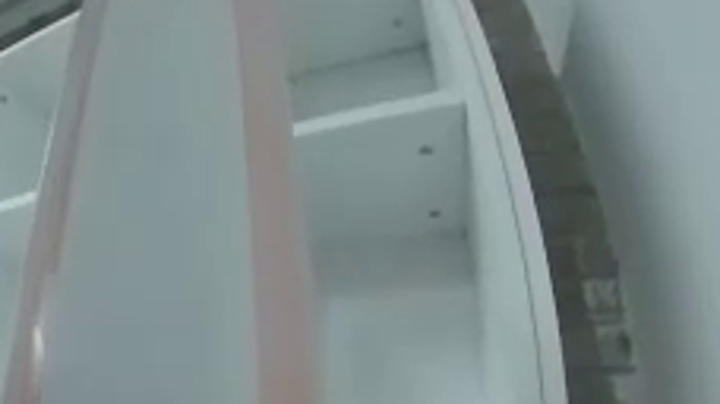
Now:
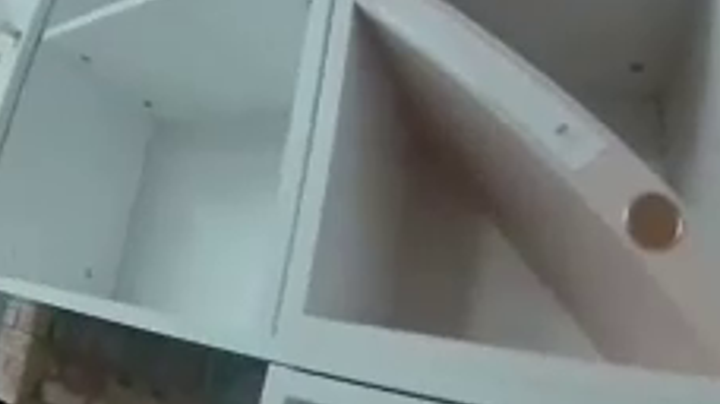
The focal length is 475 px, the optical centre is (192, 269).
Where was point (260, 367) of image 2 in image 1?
out of view
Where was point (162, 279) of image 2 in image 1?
out of view
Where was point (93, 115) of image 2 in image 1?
out of view
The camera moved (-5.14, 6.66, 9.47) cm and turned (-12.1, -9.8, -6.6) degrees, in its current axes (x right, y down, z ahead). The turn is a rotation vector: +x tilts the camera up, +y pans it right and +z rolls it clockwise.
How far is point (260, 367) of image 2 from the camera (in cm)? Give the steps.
Match in image 1: out of view, so can't triangulate
Estimated depth ≈ 62.7 cm
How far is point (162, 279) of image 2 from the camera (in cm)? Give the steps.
Match in image 1: out of view, so can't triangulate
Estimated depth ≈ 66.7 cm
